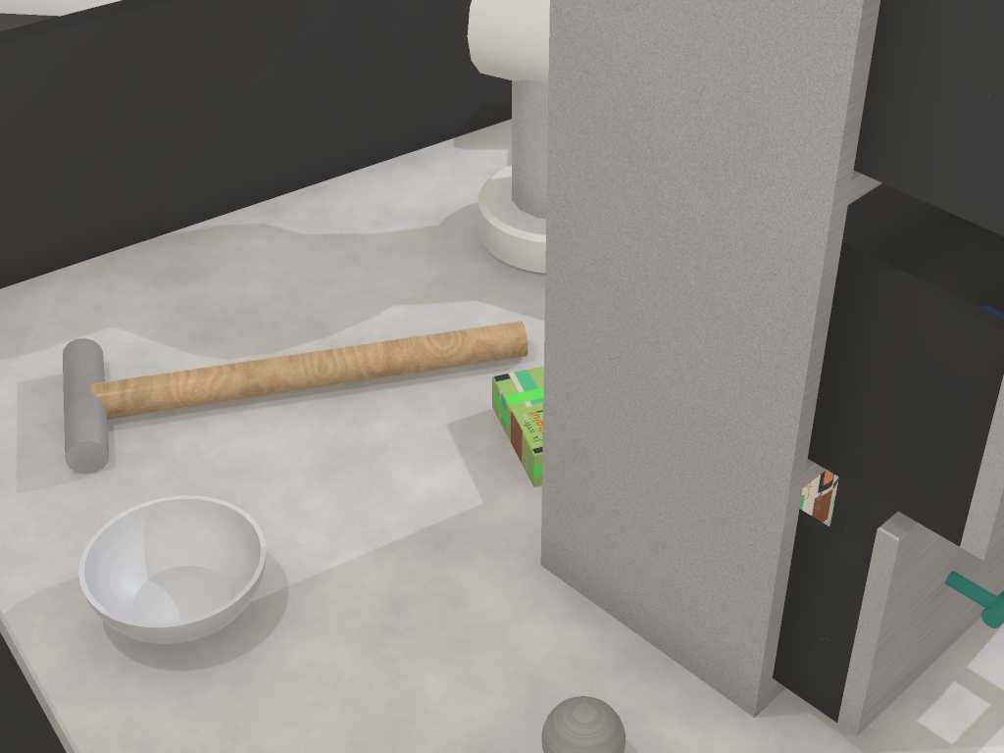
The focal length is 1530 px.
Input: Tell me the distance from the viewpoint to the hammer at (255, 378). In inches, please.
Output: 39.9 inches
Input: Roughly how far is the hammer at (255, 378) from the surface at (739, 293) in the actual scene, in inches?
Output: 16.9 inches
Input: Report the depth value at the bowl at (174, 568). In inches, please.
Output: 35.4 inches
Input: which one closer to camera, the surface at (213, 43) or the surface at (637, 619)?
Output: The surface at (637, 619)
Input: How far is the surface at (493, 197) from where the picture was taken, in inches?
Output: 45.7 inches
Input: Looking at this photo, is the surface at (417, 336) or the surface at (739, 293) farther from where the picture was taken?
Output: The surface at (417, 336)
